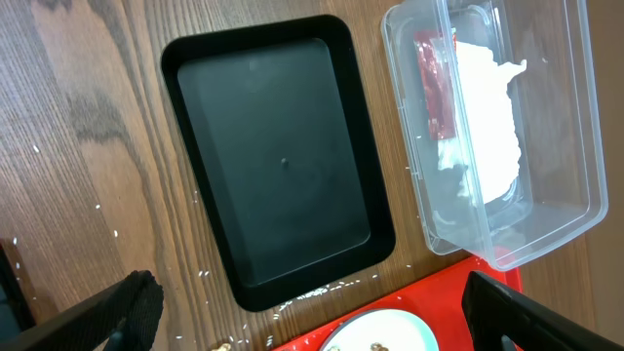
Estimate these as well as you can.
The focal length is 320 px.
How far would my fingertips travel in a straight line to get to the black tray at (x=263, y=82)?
Around 286 millimeters, I'd say.
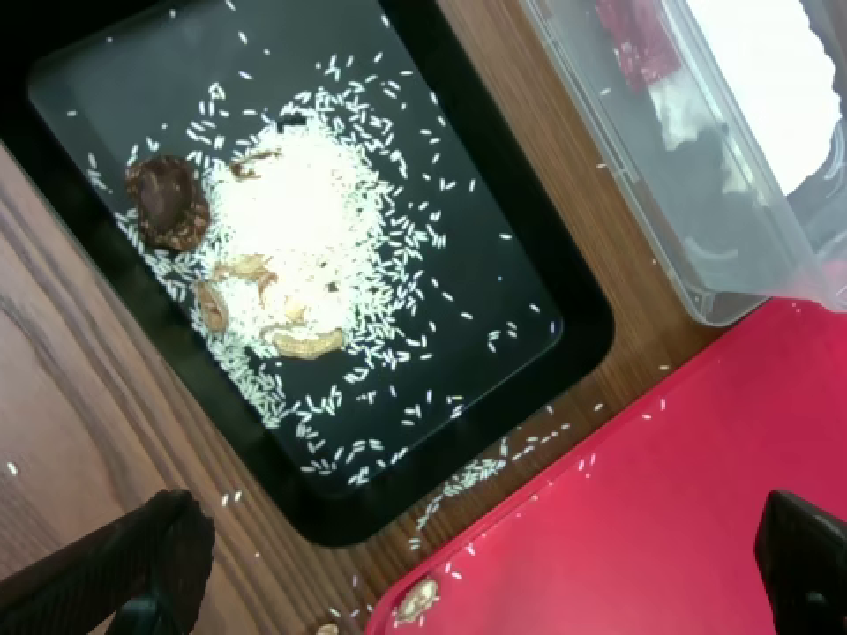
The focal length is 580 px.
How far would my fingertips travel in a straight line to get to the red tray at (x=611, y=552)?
Around 285 millimeters, I'd say.
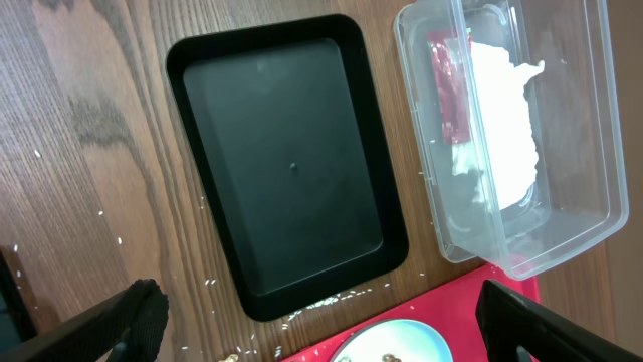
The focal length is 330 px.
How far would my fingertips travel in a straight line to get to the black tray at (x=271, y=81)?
Around 286 millimeters, I'd say.
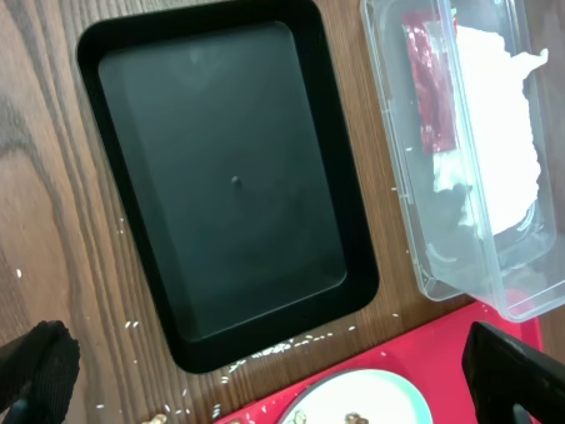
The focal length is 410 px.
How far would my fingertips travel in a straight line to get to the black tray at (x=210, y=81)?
Around 282 millimeters, I'd say.
